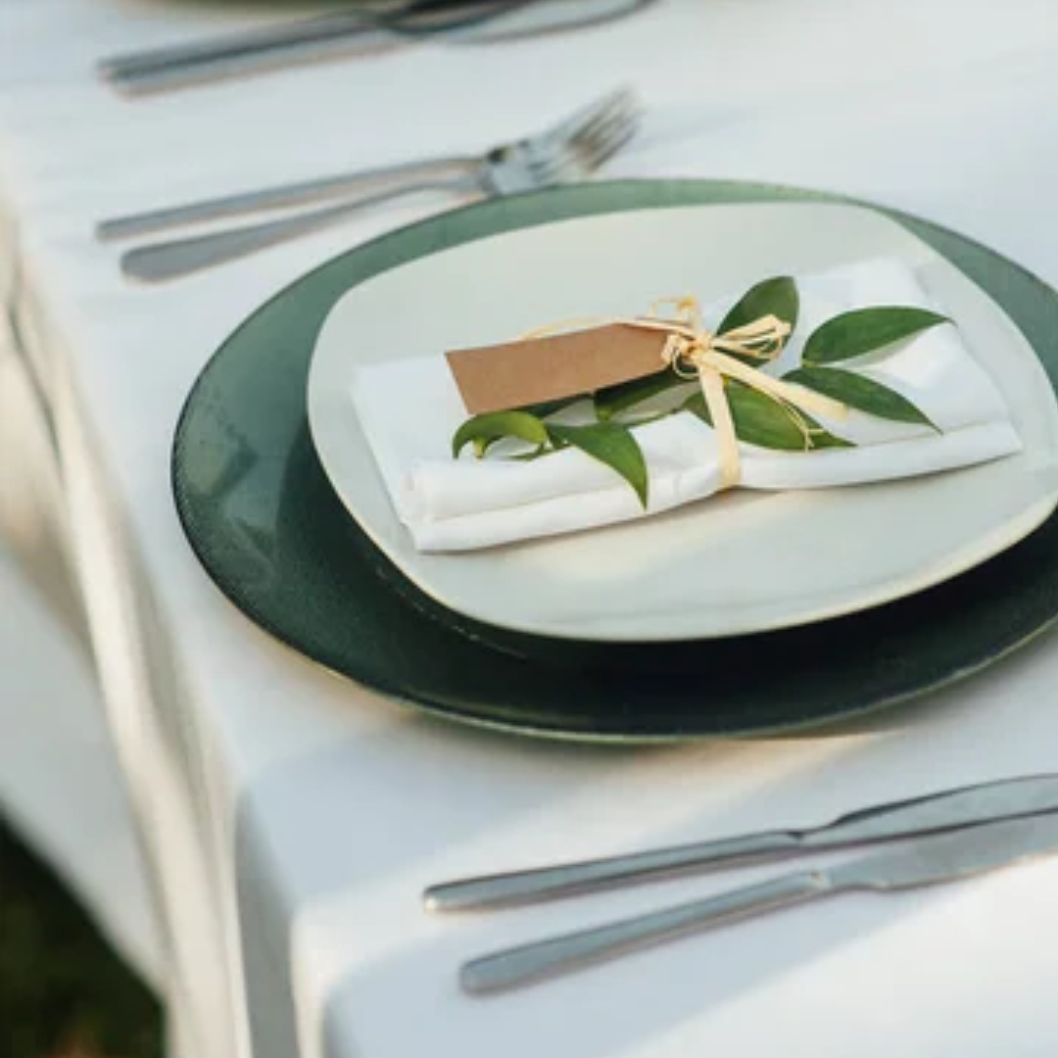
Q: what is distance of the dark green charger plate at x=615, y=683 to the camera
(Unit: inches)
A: 46 inches, roughly.
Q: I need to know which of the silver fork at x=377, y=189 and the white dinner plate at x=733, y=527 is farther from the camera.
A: The farther one is the silver fork.
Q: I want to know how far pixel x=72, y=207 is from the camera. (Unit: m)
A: About 1.48 meters.
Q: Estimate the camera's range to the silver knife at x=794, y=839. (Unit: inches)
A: Estimated at 45 inches.
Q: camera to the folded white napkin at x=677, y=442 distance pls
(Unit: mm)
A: Estimated at 1220 millimeters.
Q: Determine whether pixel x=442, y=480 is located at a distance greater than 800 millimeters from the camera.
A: Yes
